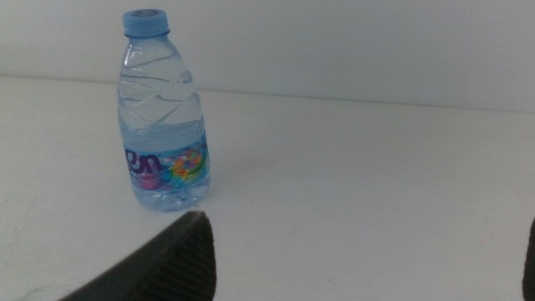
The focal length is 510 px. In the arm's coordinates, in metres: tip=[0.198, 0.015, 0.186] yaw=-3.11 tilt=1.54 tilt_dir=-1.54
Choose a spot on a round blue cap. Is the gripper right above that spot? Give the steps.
Round blue cap: at (144, 22)
Going straight down, the gripper lands: below the picture
Offset right in the picture ≈ -0.155 m
Offset up in the picture ≈ 0.280 m
Picture right, in the arm's axes = (cos(yaw), sin(yaw)) = (cos(-3.11), sin(-3.11)) = (-1.000, -0.032)
Picture up, in the arm's axes = (-sin(yaw), cos(yaw)) = (0.032, -1.000)
Move = offset right * picture right + offset up * picture up = -0.155 * (-1.000, -0.032) + 0.280 * (0.032, -1.000) = (0.164, -0.275) m
Goal = tip + move = (0.198, 0.015) + (0.164, -0.275) = (0.362, -0.260) m
Distance to move = sqrt(0.164^2 + (-0.275)^2) = 0.320 m
Lined up (within 0.02 m)? 0.320 >= 0.02, so no
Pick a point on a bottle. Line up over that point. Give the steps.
Bottle: at (158, 101)
Going straight down, the gripper lands: below the picture
Offset right in the picture ≈ -0.149 m
Offset up in the picture ≈ 0.273 m
Picture right, in the arm's axes = (cos(yaw), sin(yaw)) = (cos(-3.11), sin(-3.11)) = (-1.000, -0.032)
Picture up, in the arm's axes = (-sin(yaw), cos(yaw)) = (0.032, -1.000)
Move = offset right * picture right + offset up * picture up = -0.149 * (-1.000, -0.032) + 0.273 * (0.032, -1.000) = (0.158, -0.268) m
Goal = tip + move = (0.198, 0.015) + (0.158, -0.268) = (0.356, -0.253) m
Distance to move = sqrt(0.158^2 + (-0.268)^2) = 0.311 m
Lined up already (within 0.02 m)? 0.311 >= 0.02, so no
